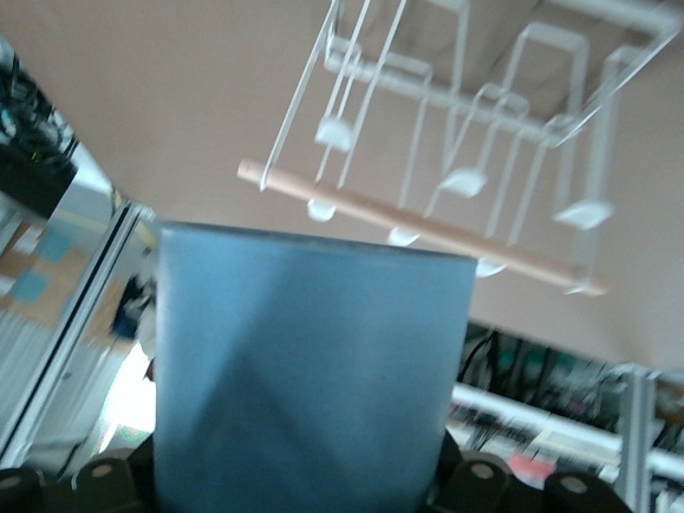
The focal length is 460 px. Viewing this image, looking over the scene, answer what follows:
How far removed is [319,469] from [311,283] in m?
0.039

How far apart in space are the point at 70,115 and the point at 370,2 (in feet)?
1.755

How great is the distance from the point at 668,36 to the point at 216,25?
0.358m

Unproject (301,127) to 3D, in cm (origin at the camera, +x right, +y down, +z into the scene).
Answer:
(-4.7, -15.0, 53.1)

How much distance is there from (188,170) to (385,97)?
404mm

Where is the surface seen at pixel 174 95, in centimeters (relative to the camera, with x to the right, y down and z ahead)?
(-20.3, -19.5, 54.9)

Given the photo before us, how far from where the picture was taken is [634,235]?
1.752ft

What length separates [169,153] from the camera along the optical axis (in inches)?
27.23

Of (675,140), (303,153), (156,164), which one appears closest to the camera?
(675,140)

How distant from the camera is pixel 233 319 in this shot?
87mm

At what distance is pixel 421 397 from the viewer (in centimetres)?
9.7

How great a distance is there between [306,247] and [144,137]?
67.5cm

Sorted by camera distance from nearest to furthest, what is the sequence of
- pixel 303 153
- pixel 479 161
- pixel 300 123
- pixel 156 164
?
1. pixel 479 161
2. pixel 300 123
3. pixel 303 153
4. pixel 156 164

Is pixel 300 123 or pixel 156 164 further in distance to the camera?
pixel 156 164

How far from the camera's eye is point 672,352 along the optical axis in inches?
32.55

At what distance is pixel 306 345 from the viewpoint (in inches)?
3.42

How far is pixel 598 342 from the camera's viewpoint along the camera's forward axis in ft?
2.924

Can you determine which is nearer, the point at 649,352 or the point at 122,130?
the point at 122,130

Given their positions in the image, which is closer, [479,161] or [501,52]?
[501,52]

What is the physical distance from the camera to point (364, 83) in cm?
43.7

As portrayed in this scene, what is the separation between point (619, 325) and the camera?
788mm

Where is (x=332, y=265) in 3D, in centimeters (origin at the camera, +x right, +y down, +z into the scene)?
(-0.2, 0.2, 8.4)

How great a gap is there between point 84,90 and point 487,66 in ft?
1.689
